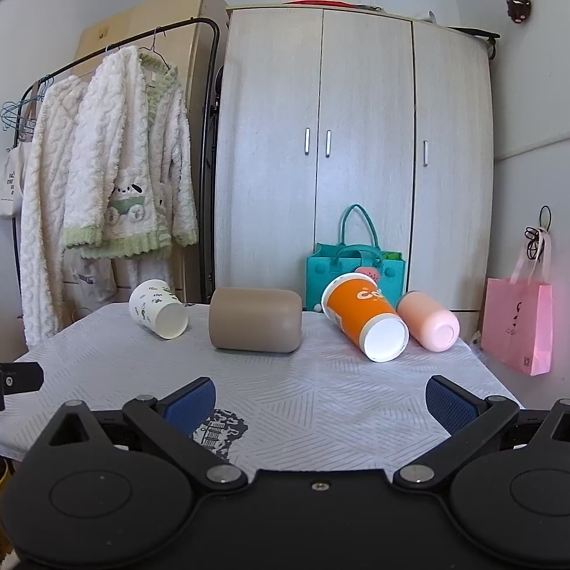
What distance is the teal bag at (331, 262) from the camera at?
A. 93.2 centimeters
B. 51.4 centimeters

A

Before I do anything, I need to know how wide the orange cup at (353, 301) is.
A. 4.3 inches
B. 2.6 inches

B

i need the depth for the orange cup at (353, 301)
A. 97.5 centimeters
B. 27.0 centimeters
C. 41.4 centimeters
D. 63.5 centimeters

C

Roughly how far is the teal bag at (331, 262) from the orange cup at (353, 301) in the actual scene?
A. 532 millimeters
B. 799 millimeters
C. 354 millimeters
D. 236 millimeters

A

